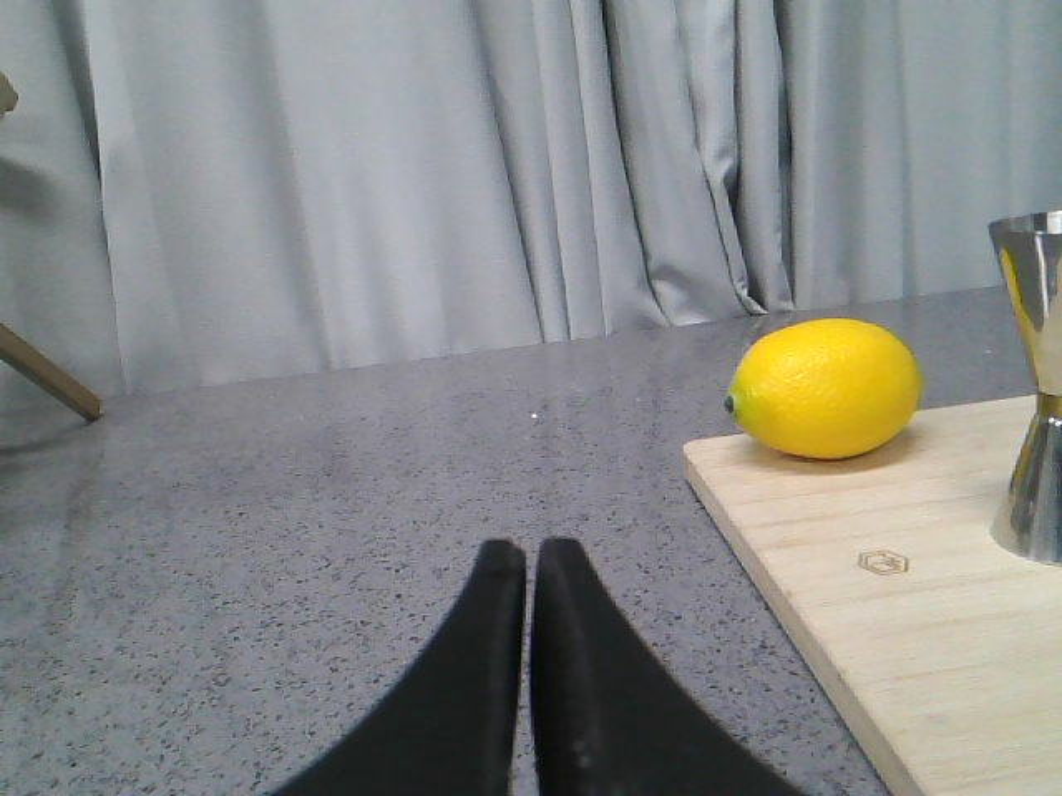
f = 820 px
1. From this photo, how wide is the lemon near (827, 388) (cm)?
8 cm or so.
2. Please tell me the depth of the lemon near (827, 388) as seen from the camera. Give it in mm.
Somewhere near 356 mm.
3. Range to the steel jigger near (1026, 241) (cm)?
Somewhere near 27 cm.
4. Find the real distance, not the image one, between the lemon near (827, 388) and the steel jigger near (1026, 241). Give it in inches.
About 4 in, straight-line.
